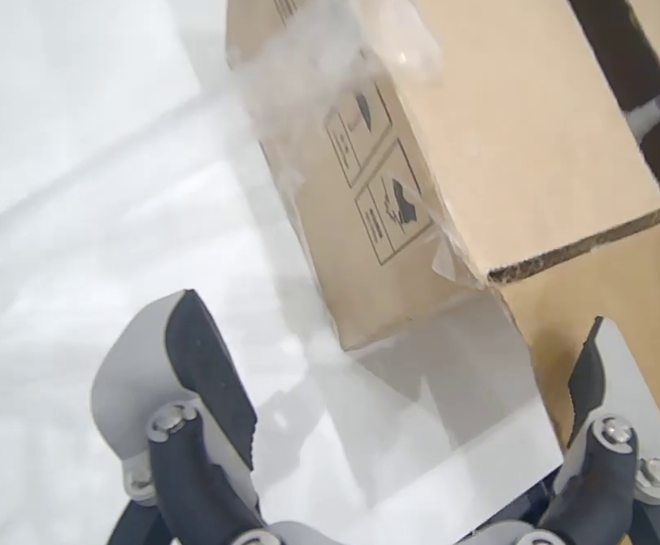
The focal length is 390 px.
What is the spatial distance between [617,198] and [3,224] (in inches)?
12.39

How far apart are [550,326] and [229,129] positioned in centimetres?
25.5

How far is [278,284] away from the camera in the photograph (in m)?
0.270

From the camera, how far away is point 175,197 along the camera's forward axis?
271 mm

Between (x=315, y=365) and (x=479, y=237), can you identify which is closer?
(x=479, y=237)

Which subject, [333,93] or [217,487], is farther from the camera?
[333,93]

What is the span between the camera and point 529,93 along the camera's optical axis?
14.9 centimetres

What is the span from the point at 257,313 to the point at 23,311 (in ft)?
0.401

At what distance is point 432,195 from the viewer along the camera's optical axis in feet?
0.422

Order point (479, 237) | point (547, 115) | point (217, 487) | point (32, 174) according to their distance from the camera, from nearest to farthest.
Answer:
point (217, 487)
point (479, 237)
point (547, 115)
point (32, 174)

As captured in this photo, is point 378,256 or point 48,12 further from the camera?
point 48,12

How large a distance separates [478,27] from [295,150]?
4.52 inches

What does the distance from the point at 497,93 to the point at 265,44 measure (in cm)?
14.4

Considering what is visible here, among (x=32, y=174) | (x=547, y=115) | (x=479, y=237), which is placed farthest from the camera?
(x=32, y=174)

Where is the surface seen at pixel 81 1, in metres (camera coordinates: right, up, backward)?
(-0.170, 0.185, -0.295)

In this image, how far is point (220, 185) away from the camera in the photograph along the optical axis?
0.281m

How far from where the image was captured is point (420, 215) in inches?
5.41

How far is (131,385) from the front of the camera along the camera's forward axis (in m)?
0.097

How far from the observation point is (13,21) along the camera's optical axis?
0.912 ft

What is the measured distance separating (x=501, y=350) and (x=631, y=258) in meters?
0.172

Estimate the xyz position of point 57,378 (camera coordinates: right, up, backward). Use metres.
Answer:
(-0.145, -0.057, -0.223)

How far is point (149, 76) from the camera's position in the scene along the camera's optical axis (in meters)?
0.291

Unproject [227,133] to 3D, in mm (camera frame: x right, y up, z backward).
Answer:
(-71, 97, -294)
